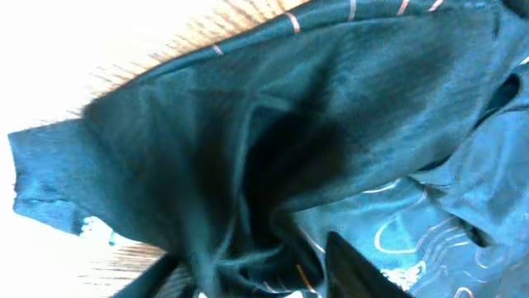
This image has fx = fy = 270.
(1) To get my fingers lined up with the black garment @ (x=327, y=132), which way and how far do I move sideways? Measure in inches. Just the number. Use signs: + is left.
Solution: -0.9
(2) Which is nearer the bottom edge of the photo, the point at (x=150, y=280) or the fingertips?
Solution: the point at (x=150, y=280)
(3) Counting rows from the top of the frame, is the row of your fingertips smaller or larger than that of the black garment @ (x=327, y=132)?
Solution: larger
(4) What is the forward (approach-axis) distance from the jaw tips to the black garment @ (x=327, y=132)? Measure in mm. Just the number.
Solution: 13
